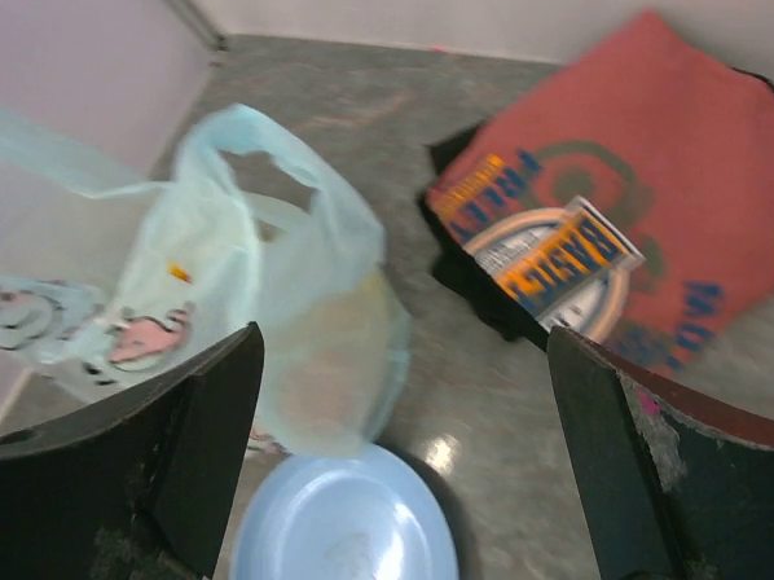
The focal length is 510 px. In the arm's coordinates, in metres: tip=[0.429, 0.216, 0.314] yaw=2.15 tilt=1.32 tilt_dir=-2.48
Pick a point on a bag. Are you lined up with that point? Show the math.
Bag: at (623, 207)
Where the gripper would land if lowered vertically: (529, 445)
Error right in the image: about 0.098 m
Error up in the image: about 0.162 m
Image right, in the arm's axes = (cos(yaw), sin(yaw)) = (cos(2.15), sin(2.15)) = (-0.547, 0.837)
Image up, in the arm's axes = (-sin(yaw), cos(yaw)) = (-0.837, -0.547)
Move = error right * image right + error up * image up = 0.098 * (-0.547, 0.837) + 0.162 * (-0.837, -0.547) = (-0.189, -0.007) m
Goal = tip + move = (0.429, 0.216) + (-0.189, -0.007) = (0.240, 0.209) m
Length of the move = sqrt((-0.189)^2 + (-0.007)^2) = 0.189 m
Lined up (within 0.02 m)? 0.189 >= 0.02, so no
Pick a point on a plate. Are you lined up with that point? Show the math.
Plate: at (357, 518)
Where the gripper would land if lowered vertically: (529, 445)
Error right in the image: about -0.149 m
Error up in the image: about -0.052 m
Image right, in the arm's axes = (cos(yaw), sin(yaw)) = (cos(2.15), sin(2.15)) = (-0.547, 0.837)
Image up, in the arm's axes = (-sin(yaw), cos(yaw)) = (-0.837, -0.547)
Move = error right * image right + error up * image up = -0.149 * (-0.547, 0.837) + (-0.052) * (-0.837, -0.547) = (0.125, -0.096) m
Goal = tip + move = (0.429, 0.216) + (0.125, -0.096) = (0.554, 0.120) m
Length of the move = sqrt(0.125^2 + (-0.096)^2) = 0.158 m
Lined up (within 0.02 m)? 0.158 >= 0.02, so no
